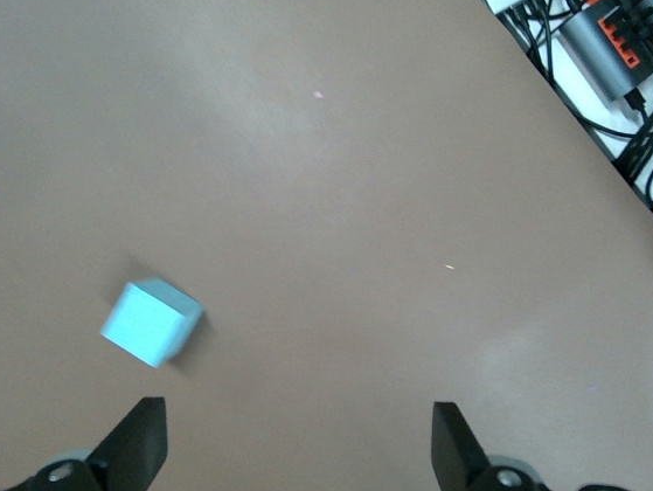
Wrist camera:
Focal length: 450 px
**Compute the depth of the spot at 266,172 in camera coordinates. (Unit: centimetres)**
48.3

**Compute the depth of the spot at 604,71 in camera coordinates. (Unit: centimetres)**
43.6

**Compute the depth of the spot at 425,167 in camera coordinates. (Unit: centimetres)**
47.5

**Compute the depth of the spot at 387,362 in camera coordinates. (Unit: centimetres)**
48.0

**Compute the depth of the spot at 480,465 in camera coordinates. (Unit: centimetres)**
11.3

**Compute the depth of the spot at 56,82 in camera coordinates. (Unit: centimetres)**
49.2

